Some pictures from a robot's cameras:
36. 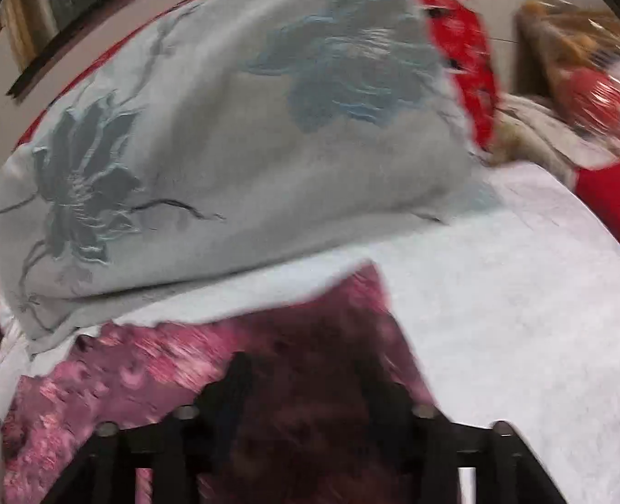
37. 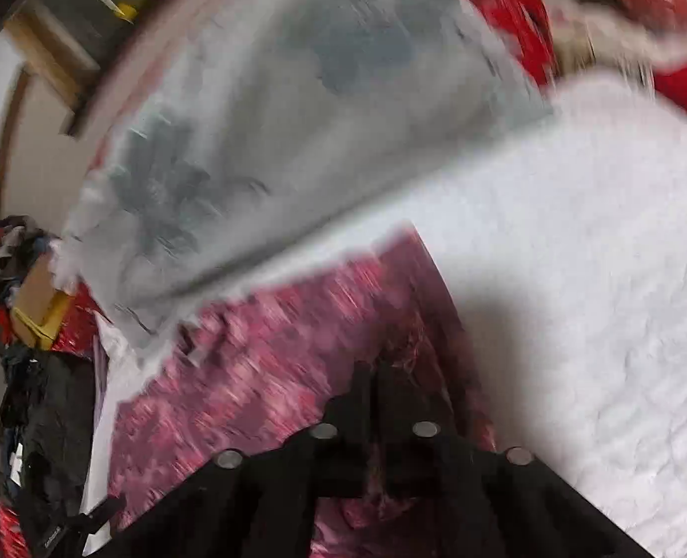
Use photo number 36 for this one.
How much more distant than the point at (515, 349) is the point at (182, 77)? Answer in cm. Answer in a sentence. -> Along the viewing axis, the point at (182, 77) lies beyond the point at (515, 349) by 4 cm.
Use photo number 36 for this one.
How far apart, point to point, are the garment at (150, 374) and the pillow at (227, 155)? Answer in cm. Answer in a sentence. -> The 3D distance between the garment at (150, 374) and the pillow at (227, 155) comes to 16 cm.
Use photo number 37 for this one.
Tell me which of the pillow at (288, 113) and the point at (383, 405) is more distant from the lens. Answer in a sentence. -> Given the pillow at (288, 113) and the point at (383, 405), the farther one from the lens is the pillow at (288, 113).
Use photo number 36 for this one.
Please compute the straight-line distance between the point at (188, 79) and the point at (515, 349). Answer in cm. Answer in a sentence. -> The point at (188, 79) and the point at (515, 349) are 28 cm apart.
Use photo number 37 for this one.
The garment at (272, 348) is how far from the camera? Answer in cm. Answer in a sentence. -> The garment at (272, 348) lies at roughly 21 cm from the camera.
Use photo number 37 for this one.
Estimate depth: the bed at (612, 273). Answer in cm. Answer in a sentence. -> The image puts the bed at (612, 273) at a depth of 11 cm.
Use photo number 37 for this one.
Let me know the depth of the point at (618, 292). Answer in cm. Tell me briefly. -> The point at (618, 292) sits 10 cm from the camera.
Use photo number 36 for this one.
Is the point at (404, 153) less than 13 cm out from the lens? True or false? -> False
